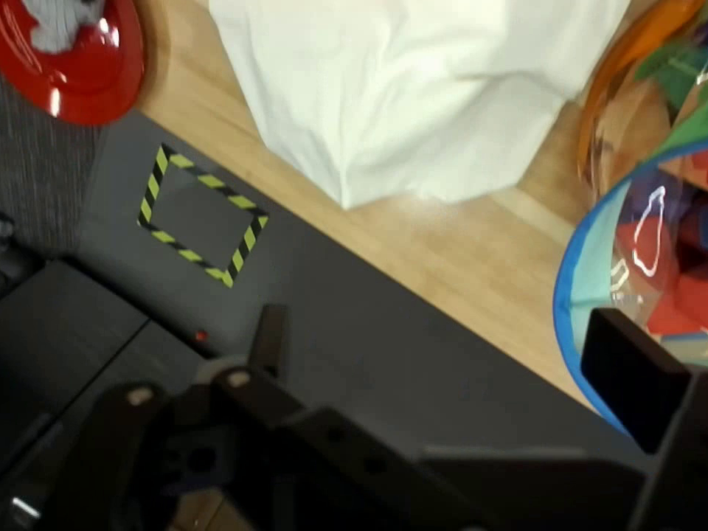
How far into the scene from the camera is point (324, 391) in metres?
2.673

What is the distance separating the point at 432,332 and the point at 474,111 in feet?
5.788

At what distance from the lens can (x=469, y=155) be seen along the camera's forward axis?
0.576m

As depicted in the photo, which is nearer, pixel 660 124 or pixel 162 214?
pixel 660 124

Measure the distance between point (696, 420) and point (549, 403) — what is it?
2340 mm

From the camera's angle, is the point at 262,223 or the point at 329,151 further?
the point at 262,223

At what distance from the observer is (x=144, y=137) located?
2.145m

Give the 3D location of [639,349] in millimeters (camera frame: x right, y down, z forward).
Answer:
(70, 21, 135)

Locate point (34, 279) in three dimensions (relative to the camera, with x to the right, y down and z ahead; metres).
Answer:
(-1.548, 0.070, 2.588)

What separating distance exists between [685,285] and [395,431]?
238.7 cm

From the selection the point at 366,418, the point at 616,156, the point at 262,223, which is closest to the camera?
the point at 616,156

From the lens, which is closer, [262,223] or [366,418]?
[262,223]

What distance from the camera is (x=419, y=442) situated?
8.713 feet

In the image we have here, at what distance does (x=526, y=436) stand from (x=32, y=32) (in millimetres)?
2333

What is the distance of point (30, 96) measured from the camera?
28.73 inches

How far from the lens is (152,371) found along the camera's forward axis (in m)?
2.596

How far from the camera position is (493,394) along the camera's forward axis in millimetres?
2319

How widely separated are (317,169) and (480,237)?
0.694ft

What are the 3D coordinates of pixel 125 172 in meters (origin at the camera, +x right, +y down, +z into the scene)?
(-0.977, -0.399, 2.289)

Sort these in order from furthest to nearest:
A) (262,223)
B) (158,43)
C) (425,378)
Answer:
1. (425,378)
2. (262,223)
3. (158,43)

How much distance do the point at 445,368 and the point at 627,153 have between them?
196.3 cm

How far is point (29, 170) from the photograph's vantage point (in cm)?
233.7

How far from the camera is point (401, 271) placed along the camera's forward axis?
71.9 centimetres
